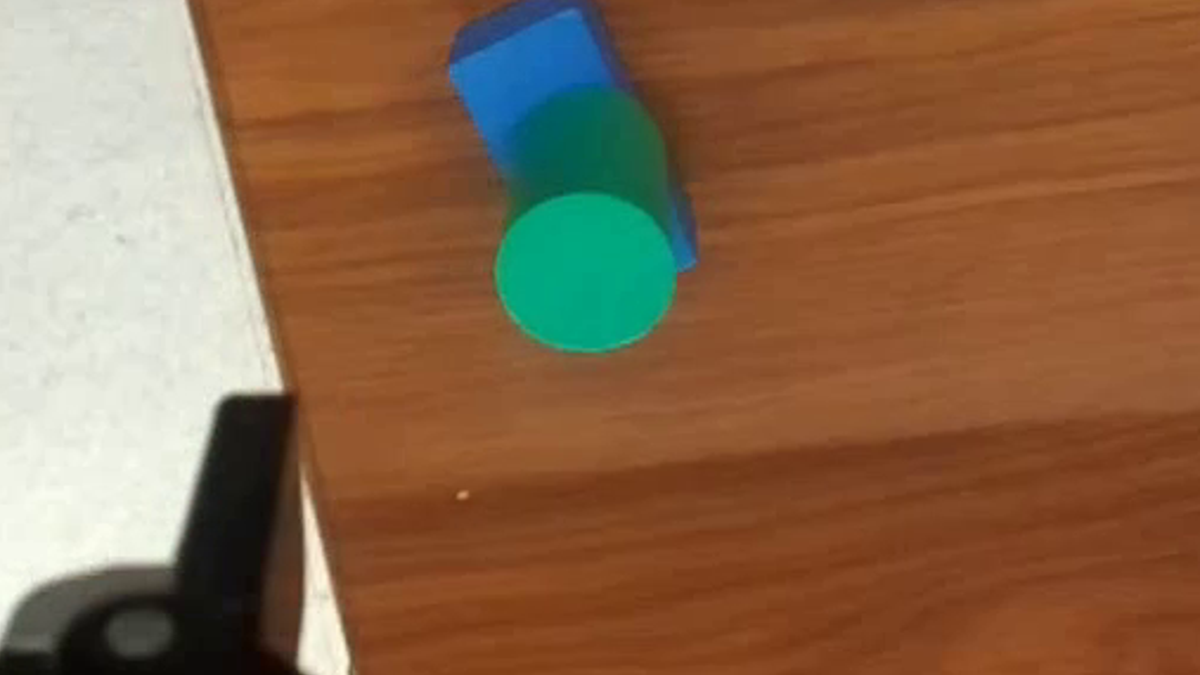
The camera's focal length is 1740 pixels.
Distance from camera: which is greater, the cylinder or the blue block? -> The blue block.
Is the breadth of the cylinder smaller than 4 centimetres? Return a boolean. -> True
